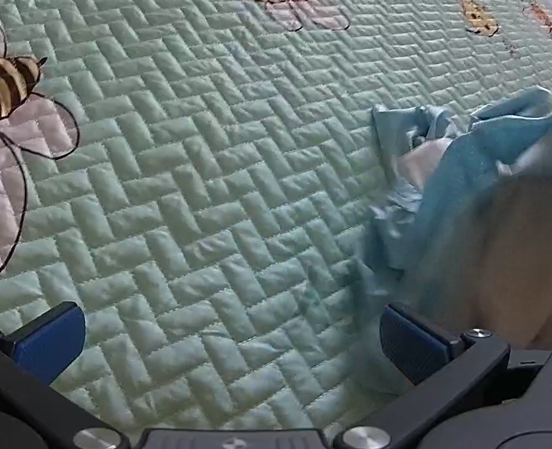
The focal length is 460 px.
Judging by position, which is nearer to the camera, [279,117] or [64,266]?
[64,266]

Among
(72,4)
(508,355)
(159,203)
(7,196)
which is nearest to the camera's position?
(508,355)

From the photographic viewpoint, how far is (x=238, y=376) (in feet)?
0.745

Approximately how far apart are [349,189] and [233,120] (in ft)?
0.303

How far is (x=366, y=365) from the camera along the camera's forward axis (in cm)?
25.9

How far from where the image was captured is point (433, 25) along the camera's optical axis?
1.625 feet

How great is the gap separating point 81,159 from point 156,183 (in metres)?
0.047

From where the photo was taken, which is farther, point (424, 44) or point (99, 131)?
point (424, 44)

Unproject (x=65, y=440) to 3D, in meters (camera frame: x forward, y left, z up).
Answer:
(0.060, 0.032, -0.034)

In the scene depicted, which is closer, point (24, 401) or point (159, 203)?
point (24, 401)

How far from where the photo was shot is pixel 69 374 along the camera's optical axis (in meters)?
0.194

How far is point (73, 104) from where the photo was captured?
0.856 feet

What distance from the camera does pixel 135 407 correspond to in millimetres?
201

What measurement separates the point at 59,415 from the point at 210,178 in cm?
21.7

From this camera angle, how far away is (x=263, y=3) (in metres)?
0.383

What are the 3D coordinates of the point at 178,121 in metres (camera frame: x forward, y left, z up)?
(0.284, 0.062, 0.065)

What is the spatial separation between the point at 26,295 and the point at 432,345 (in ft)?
0.600

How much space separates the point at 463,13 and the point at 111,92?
20.09 inches

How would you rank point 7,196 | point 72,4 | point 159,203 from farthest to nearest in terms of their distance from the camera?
1. point 72,4
2. point 159,203
3. point 7,196

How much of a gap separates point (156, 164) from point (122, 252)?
0.196 feet

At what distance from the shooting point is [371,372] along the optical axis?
25.8 centimetres

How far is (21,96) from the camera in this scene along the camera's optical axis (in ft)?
0.815

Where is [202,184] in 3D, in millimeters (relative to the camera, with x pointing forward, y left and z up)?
(270, 43, 24)
